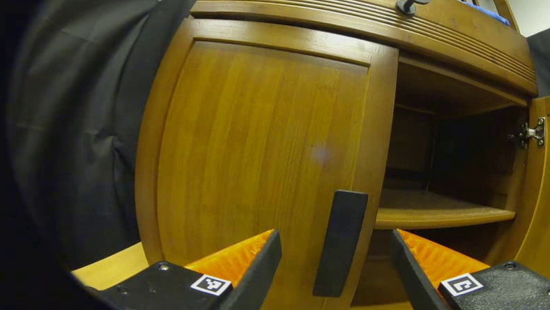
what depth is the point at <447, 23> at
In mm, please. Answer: about 177mm
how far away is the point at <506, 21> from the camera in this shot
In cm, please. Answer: about 16.4cm
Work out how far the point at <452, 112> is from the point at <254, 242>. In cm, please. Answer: about 50.6cm
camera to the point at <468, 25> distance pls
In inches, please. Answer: about 6.7in
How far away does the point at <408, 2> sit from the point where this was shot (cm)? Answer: about 16.9cm
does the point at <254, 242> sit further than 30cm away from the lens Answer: no
